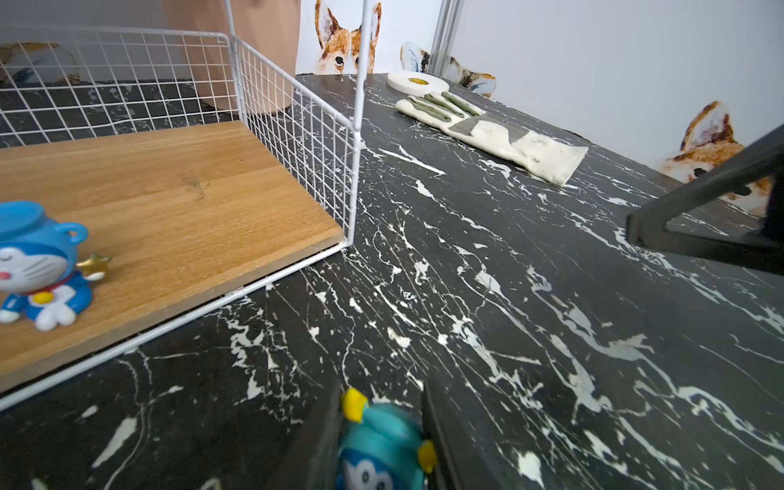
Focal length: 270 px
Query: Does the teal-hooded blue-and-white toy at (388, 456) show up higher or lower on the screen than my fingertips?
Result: lower
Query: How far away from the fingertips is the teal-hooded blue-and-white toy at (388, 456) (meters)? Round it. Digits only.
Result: 0.02
